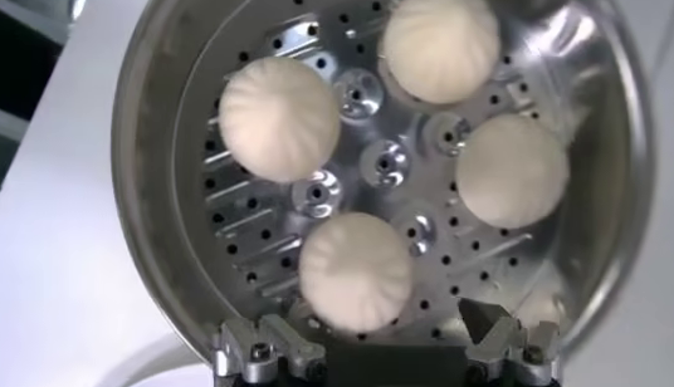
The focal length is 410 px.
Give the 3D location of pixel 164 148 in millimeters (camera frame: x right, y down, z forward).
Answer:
(-106, -27, 261)

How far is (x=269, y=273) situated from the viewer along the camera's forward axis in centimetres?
28.1

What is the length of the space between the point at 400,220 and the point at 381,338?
85 millimetres

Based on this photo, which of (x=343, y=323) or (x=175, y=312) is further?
(x=343, y=323)

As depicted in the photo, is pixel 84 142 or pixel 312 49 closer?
pixel 312 49

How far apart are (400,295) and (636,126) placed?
0.559 feet

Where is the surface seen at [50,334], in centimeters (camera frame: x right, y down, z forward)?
(-27.5, 13.6, 40.6)

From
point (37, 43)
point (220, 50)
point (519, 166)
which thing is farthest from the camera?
point (37, 43)

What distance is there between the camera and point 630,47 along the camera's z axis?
225 millimetres

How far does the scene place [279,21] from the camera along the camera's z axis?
0.28 metres

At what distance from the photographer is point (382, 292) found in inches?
9.87

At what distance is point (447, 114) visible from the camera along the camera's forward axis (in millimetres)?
294

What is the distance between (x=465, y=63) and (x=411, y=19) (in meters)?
0.04

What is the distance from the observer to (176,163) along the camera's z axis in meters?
0.27

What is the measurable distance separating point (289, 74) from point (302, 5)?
0.07m

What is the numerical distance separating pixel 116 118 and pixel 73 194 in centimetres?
25.8

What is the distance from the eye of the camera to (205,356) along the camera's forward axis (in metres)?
0.21

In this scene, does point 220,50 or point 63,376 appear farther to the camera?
point 63,376

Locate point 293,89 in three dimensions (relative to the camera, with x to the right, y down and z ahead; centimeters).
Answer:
(-2.4, -5.9, 24.1)

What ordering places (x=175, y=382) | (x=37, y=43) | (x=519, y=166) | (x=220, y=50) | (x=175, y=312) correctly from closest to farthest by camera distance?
1. (x=175, y=312)
2. (x=519, y=166)
3. (x=220, y=50)
4. (x=175, y=382)
5. (x=37, y=43)

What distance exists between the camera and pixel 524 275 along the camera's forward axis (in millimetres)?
294

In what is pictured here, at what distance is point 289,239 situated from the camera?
0.28 m

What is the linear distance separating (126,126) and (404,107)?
174mm
